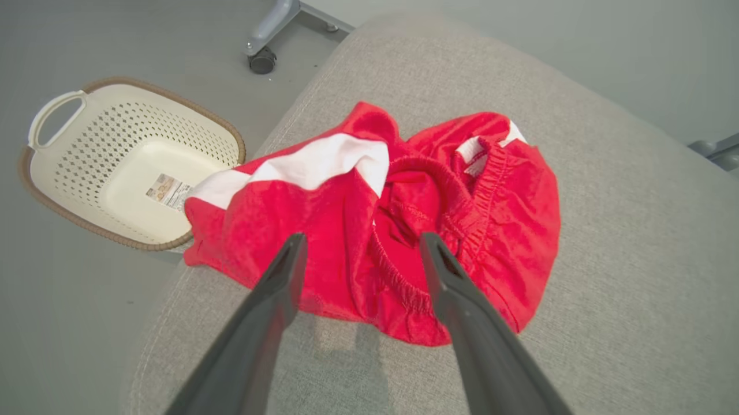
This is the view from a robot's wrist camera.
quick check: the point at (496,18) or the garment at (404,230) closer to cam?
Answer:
the garment at (404,230)
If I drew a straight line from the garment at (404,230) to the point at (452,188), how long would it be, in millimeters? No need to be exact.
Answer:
38 mm
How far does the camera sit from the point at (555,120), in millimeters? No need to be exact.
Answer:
273 mm
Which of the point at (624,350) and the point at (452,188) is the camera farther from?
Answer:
the point at (624,350)
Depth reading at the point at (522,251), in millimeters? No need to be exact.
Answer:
176 mm
